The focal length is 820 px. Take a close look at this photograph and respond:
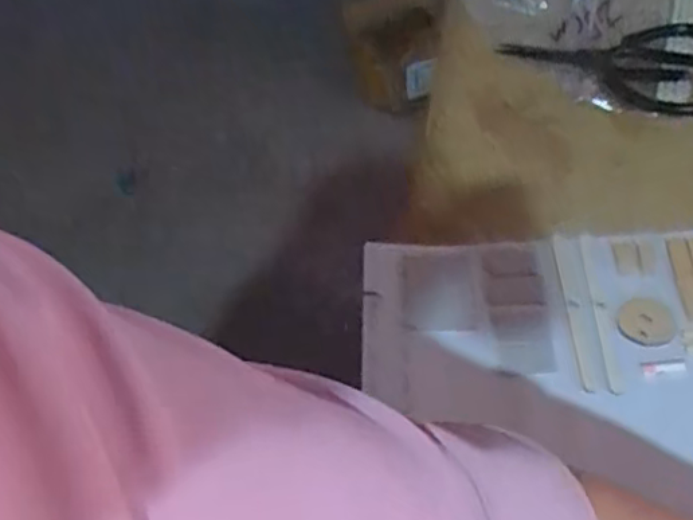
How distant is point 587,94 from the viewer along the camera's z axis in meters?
0.620

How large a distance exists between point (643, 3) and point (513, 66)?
0.167m

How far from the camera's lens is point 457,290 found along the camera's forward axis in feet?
1.642

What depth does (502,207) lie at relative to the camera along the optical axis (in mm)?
567

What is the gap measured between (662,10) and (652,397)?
44.2 centimetres

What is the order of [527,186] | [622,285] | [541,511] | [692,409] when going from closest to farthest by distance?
[541,511] < [692,409] < [622,285] < [527,186]

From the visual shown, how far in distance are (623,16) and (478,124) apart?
0.233m

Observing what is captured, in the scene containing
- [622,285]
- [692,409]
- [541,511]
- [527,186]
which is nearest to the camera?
[541,511]

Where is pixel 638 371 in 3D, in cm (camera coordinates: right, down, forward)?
(16.3, 6.2, 44.4)

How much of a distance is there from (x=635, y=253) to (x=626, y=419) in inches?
5.16

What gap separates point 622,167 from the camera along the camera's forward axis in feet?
1.877

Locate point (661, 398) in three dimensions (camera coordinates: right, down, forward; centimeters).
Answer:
(17.1, 7.5, 43.0)

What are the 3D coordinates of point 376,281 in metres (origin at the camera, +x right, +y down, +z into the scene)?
(0.020, 0.014, 0.513)

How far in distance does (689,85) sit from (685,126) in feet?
0.163

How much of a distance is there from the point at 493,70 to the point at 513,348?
0.877 ft

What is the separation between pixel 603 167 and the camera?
1.878ft

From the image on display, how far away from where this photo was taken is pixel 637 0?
732 mm

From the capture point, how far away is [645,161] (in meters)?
0.571

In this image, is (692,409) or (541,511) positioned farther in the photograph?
(692,409)

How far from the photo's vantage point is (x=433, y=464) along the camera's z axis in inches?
9.25

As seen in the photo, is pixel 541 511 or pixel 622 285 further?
pixel 622 285

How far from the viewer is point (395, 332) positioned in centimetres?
49.7
